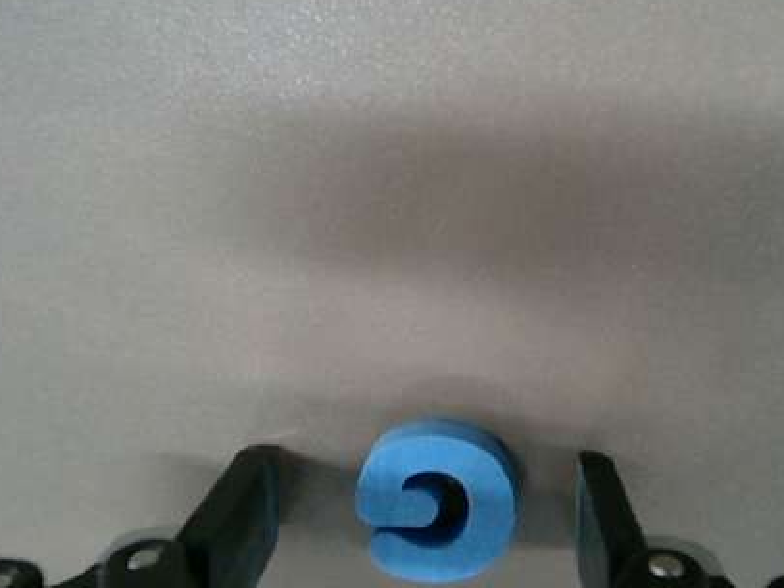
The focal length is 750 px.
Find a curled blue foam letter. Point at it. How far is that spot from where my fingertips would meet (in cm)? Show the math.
Where the fingertips would meet: at (422, 508), depth ≈ 16.4 cm
Curled blue foam letter: at (435, 489), depth ≈ 15.0 cm
Forward = object depth − fingertip depth = 15.0 − 16.4 = -1.4 cm
Right of the fingertips ≈ 0.4 cm
Down from the fingertips ≈ -1.0 cm
Distance = √(forward² + right² + down²) = √((-1.4)² + 0.4² + (-1.0)²) = 1.8 cm
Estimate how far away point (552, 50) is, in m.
0.14
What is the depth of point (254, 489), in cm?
14.3
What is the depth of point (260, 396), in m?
0.15
